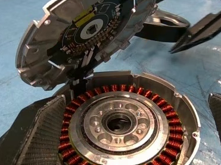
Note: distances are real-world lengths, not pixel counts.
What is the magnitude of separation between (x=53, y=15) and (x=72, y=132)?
2.44 inches

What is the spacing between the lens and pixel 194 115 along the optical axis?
0.121 meters

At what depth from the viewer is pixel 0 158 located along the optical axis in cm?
6.2

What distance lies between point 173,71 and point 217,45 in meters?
0.072

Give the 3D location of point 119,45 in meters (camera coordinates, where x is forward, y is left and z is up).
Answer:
(0.146, -0.006, 0.023)

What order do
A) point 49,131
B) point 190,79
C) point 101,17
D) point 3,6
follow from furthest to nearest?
1. point 3,6
2. point 190,79
3. point 101,17
4. point 49,131

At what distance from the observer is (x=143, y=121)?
125 millimetres

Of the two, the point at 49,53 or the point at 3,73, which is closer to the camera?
the point at 49,53

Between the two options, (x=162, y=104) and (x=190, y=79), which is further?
(x=190, y=79)

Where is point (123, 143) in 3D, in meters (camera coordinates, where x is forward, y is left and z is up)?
(0.114, -0.006, -0.030)

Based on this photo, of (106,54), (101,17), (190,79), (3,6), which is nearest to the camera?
(101,17)

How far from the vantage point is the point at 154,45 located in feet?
0.787

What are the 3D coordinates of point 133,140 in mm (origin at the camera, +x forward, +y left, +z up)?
(116, -12, -29)

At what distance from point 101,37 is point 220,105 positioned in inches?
2.75

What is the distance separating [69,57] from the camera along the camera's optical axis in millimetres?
122

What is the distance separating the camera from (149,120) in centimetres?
12.5

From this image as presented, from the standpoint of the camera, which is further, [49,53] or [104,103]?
[104,103]

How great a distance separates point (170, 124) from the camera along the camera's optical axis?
124 mm

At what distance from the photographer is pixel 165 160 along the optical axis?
108 mm

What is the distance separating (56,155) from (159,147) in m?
0.048

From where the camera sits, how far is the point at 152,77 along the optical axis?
14.7 centimetres

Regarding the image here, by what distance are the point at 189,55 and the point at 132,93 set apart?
109 millimetres
